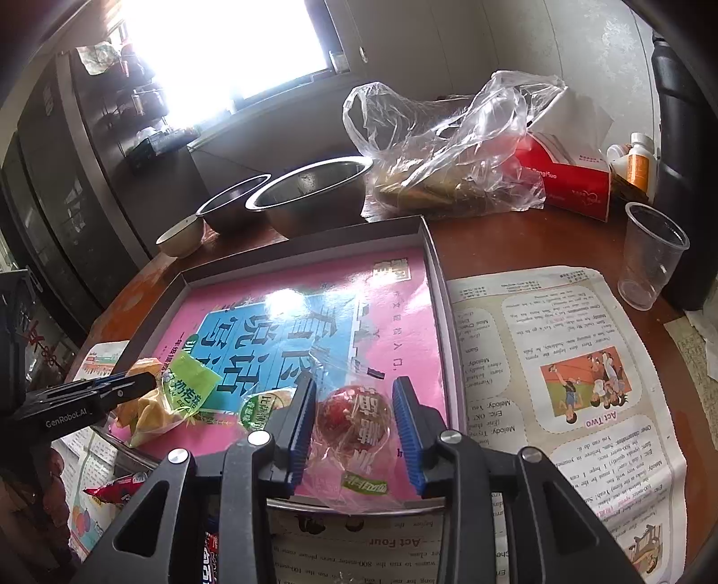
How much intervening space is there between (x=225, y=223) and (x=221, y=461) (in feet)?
1.552

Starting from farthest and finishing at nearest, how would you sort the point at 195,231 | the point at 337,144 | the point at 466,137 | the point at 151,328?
1. the point at 337,144
2. the point at 195,231
3. the point at 151,328
4. the point at 466,137

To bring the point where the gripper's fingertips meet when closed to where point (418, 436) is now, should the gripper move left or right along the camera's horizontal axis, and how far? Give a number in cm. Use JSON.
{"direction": "right", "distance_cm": 1.8}

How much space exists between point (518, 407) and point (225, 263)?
12.29 inches

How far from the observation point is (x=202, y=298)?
29.3 cm

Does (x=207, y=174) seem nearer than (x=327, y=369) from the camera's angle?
No

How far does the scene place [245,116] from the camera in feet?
3.122

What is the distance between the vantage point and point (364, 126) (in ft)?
0.850

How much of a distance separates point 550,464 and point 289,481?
7.5cm

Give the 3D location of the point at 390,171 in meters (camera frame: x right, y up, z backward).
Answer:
(0.042, 0.175, -0.305)

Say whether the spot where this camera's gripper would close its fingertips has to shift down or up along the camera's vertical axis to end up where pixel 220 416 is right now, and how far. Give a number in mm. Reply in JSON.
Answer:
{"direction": "down", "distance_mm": 36}

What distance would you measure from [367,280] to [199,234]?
408 millimetres

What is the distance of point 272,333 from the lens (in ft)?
0.712

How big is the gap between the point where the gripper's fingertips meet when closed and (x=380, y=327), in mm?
71

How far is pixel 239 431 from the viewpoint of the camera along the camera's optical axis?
0.514ft

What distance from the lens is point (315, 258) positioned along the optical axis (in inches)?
10.76

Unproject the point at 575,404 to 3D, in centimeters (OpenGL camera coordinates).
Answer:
(12.9, -5.3, -11.7)

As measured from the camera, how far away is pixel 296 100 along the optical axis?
929mm

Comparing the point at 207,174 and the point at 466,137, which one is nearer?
the point at 466,137

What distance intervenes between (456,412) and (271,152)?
1337 mm

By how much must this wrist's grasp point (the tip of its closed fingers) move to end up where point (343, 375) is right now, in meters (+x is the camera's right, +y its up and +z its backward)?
(-0.010, -0.002, -0.043)

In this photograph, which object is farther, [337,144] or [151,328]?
[337,144]

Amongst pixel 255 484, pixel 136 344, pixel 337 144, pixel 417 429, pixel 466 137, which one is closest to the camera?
pixel 255 484

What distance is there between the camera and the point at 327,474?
0.094 meters

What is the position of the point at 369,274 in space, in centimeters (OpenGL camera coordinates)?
(1.1, 3.4, -23.9)

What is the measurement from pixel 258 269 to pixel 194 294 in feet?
0.323

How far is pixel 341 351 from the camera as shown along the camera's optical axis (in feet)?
0.609
